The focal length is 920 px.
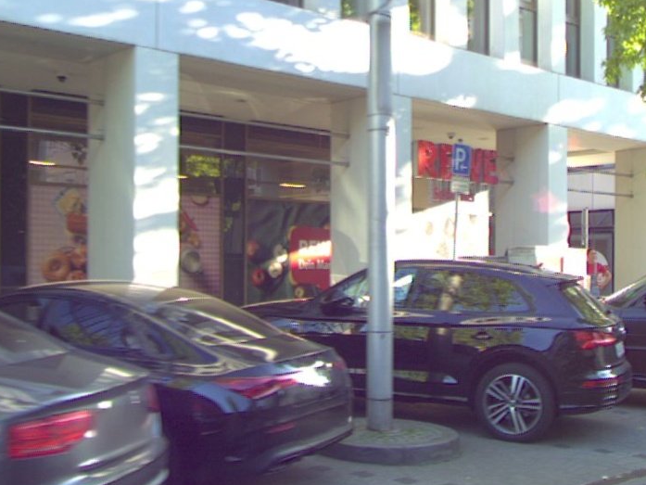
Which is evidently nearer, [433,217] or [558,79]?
[558,79]

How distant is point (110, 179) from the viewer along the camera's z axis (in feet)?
33.8

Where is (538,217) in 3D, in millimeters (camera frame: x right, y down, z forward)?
(3568, -387, 15606)

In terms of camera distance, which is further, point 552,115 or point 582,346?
point 552,115

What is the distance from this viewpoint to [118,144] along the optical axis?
33.4 feet

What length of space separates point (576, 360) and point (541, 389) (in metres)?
0.42

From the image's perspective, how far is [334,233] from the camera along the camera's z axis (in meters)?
13.4

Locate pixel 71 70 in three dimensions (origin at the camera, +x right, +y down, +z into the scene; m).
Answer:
(-3.29, -2.17, 11.90)

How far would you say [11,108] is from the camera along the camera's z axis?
42.0 ft

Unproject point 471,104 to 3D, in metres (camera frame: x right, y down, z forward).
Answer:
(2.22, -2.00, 14.19)

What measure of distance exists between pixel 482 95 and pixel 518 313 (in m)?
5.98

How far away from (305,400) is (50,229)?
8097mm

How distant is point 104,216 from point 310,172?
34.0ft

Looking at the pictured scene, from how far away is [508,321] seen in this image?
8.87m

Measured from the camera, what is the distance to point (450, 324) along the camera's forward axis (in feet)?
30.0

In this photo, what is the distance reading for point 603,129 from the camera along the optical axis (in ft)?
55.4

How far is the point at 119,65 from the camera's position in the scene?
1018cm

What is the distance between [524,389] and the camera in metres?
8.83

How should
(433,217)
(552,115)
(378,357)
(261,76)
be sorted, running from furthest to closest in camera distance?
(433,217), (552,115), (261,76), (378,357)

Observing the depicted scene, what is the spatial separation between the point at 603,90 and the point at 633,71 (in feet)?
4.00

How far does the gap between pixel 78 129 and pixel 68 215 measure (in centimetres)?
343

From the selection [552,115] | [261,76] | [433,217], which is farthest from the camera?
[433,217]

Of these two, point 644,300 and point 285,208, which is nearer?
point 644,300
